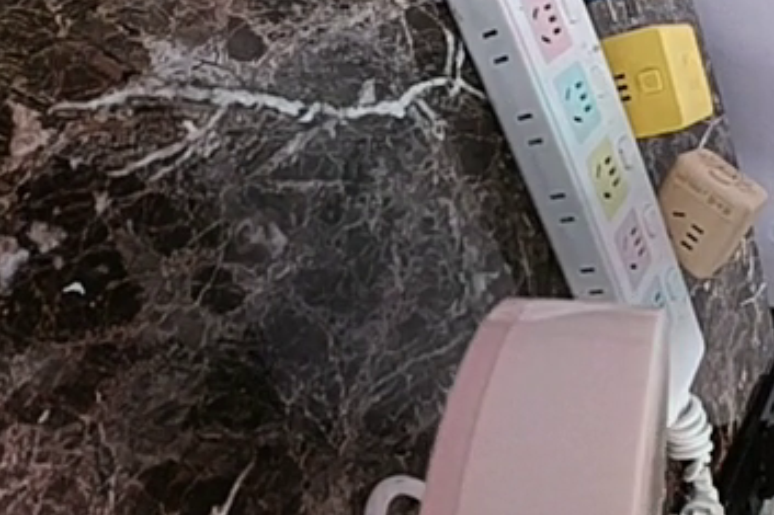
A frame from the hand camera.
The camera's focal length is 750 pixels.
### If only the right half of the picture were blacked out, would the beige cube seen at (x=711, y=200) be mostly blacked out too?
yes

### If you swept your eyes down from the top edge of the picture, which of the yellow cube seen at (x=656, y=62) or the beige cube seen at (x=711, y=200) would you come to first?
the yellow cube

